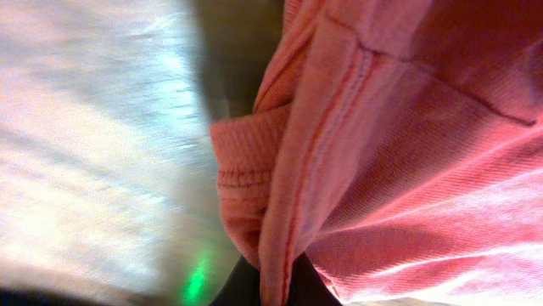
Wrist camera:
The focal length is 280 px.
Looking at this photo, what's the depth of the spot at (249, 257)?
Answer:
I'd say 7.5 centimeters.
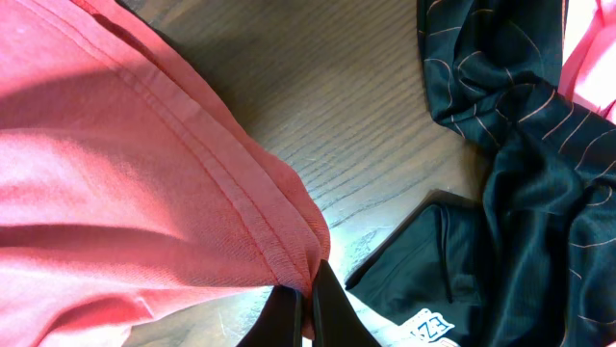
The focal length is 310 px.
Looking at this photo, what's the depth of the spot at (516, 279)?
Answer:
I'd say 17.5 centimeters.
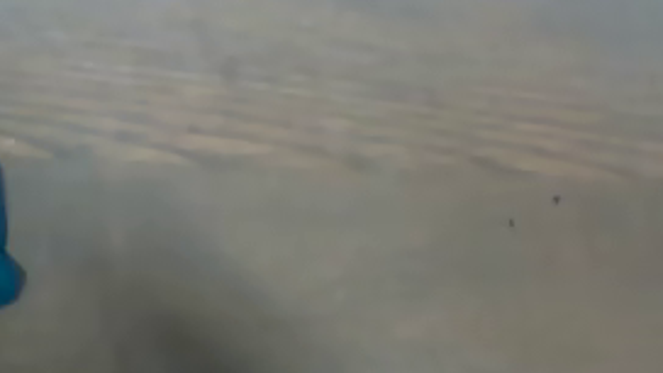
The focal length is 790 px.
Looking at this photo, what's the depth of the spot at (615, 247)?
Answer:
I'd say 46.2 centimeters.
